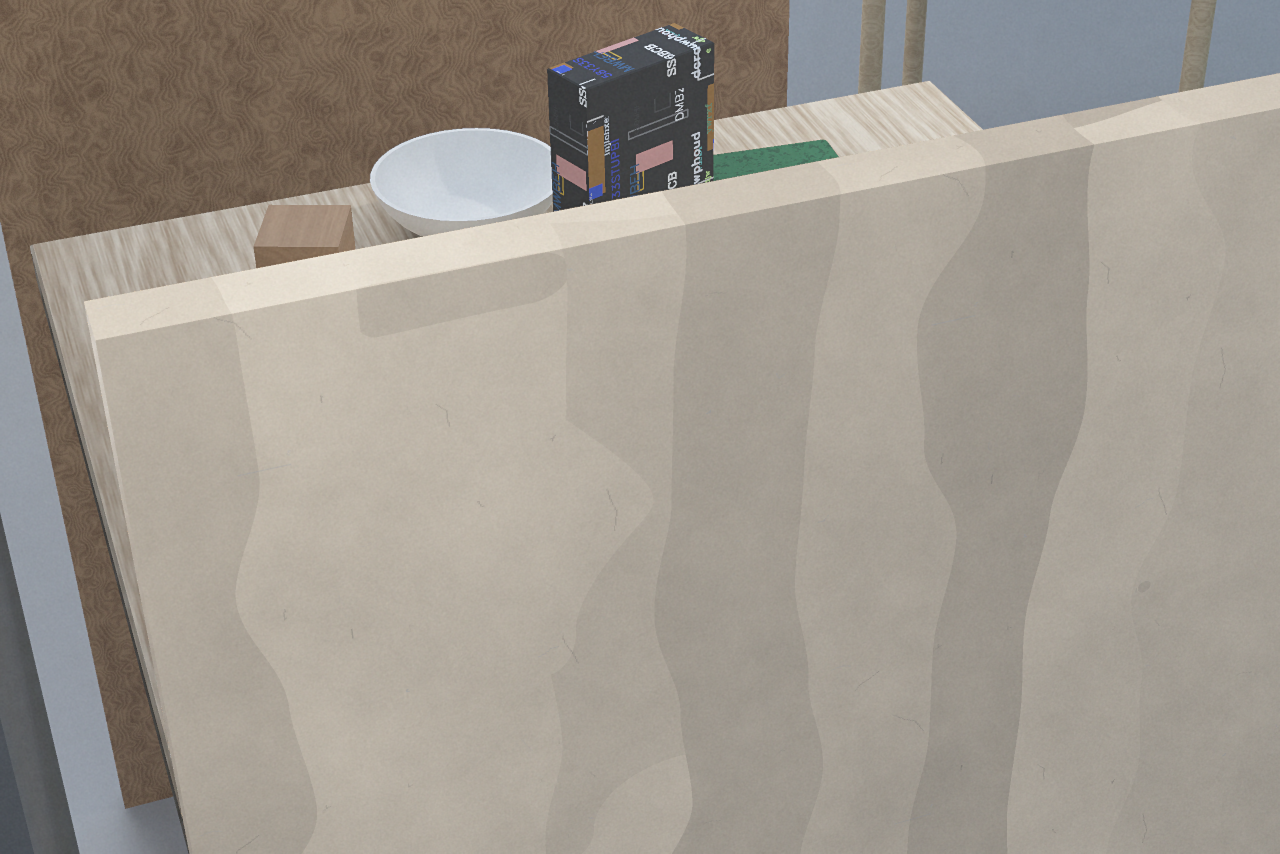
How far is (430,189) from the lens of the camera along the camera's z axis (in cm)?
139.0

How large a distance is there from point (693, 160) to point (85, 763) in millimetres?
1105

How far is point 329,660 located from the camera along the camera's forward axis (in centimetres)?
62.2

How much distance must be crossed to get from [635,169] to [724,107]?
0.63 meters

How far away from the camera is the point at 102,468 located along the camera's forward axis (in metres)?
1.16

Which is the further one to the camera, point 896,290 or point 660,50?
point 660,50

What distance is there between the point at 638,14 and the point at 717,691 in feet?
3.70

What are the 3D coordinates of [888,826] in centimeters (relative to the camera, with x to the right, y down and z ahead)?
(8.7, 14.0, 75.1)

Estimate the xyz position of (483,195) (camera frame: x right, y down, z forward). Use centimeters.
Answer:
(-10.2, -15.0, 139.2)

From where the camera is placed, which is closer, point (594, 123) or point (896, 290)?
point (896, 290)

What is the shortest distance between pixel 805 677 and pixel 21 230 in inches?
43.80

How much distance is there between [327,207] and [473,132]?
15.0 cm

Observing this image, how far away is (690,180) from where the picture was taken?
1224mm

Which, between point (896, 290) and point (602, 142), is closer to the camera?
point (896, 290)

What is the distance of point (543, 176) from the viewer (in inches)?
54.23

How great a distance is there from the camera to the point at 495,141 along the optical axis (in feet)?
4.59

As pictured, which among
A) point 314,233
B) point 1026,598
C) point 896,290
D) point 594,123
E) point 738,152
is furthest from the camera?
point 738,152

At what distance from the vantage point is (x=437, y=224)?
1.31 m

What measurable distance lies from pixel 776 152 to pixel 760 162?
0.68 inches

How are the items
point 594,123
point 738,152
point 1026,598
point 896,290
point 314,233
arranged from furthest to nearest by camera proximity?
point 738,152 > point 314,233 > point 594,123 > point 1026,598 > point 896,290

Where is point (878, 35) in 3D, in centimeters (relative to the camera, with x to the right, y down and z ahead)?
(28.6, -47.0, 257.3)

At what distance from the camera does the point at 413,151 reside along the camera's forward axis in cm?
138.9

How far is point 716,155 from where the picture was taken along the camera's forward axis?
1375 millimetres
